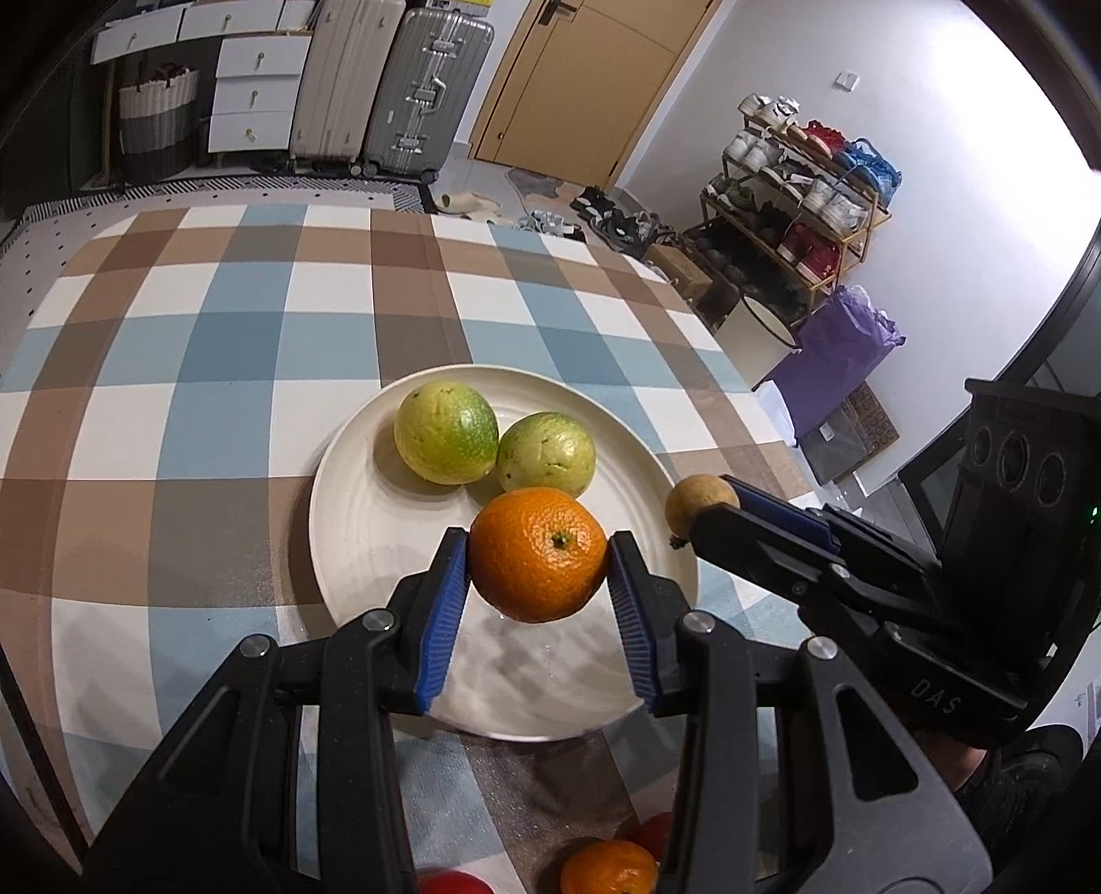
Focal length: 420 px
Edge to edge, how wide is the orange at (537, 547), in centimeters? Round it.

4 cm.

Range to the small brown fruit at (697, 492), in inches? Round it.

5 in.

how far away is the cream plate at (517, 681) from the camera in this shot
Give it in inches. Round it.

7 in.

